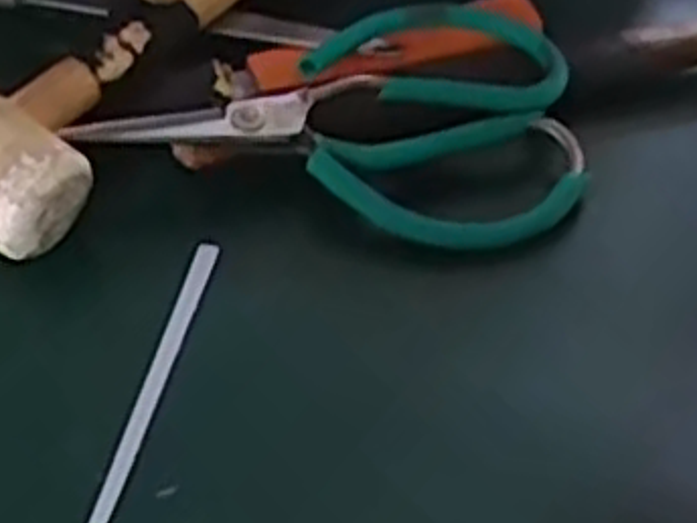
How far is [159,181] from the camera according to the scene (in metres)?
0.435

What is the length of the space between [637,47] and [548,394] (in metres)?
0.157

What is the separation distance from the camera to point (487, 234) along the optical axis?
41.4 cm

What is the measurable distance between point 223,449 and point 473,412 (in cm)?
7.7

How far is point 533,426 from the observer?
37.0cm

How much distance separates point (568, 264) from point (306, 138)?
0.332 ft

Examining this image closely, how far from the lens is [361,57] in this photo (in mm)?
457

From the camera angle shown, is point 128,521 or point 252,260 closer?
point 128,521

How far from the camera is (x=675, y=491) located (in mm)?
364

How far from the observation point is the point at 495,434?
14.48 inches

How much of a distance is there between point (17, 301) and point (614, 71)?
23.9 cm

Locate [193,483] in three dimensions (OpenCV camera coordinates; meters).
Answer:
(-0.045, 0.064, 0.347)

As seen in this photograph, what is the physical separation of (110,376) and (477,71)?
180mm

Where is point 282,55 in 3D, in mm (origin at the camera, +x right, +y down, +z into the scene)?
(-25, -79, 460)

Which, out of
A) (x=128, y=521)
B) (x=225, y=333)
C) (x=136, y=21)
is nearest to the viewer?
(x=128, y=521)

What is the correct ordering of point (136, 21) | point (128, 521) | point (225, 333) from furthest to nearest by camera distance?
point (136, 21), point (225, 333), point (128, 521)

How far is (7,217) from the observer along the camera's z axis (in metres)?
0.381

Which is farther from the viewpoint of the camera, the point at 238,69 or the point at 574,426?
the point at 238,69

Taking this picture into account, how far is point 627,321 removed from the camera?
402 mm

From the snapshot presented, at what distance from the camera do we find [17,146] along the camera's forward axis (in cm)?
38.4

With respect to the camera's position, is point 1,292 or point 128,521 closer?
point 128,521

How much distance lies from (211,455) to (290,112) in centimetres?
13.2

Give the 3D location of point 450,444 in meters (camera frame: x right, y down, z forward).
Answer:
(0.031, 0.055, 0.362)
